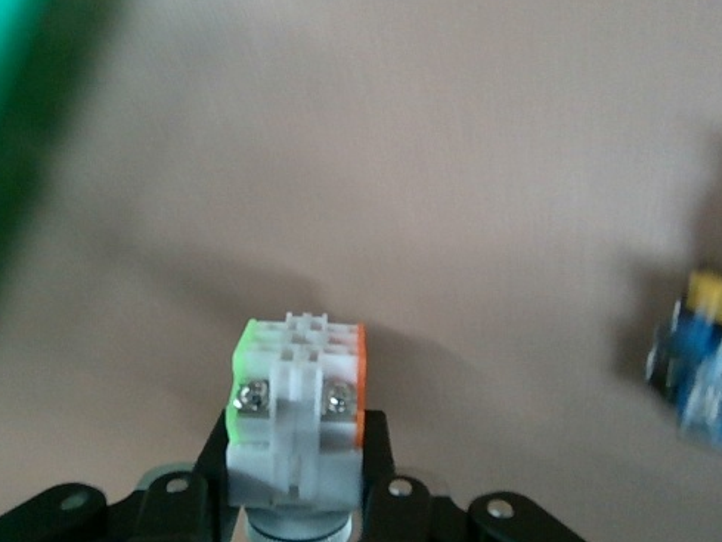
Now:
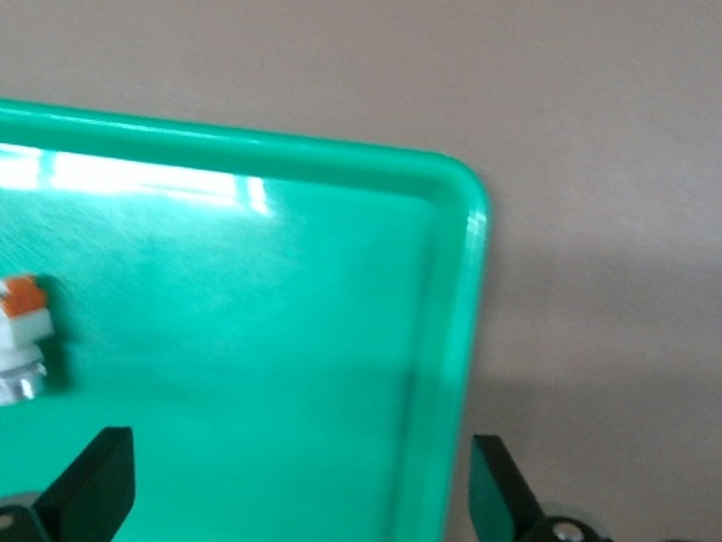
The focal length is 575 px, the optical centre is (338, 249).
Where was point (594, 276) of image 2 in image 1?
out of view
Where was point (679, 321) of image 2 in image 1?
[459, 106]
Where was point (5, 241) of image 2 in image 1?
out of view
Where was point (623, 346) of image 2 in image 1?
[349, 113]
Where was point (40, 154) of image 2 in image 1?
out of view
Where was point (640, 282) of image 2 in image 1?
[417, 10]
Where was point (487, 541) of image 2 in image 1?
on the gripper
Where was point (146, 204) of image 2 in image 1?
out of view
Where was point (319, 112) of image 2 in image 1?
out of view
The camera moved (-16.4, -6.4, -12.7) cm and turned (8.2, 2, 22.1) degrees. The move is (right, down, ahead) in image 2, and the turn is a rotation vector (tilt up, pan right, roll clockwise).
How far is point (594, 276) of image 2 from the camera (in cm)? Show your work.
Same point in image 1: out of view, so can't triangulate
Depth ≈ 29.8 cm
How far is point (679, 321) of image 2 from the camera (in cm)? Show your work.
Same point in image 1: (459, 106)
Lens distortion: small
Without the rotation = (459, 106) rotated by (-8.2, -2, -22.1) degrees = (390, 160)
Disparity in x = 390 - 679 = -289 px
Pixels from centre = 390 - 338 = 52 px
Depth = (focal length × move right - pixels from centre × move ahead) / disparity = (575 × (-16.4) - 52 × (-12.7)) / (-289) = (-9430 - (-660.4)) / (-289) = -8769.6 / (-289) = 30.3 cm
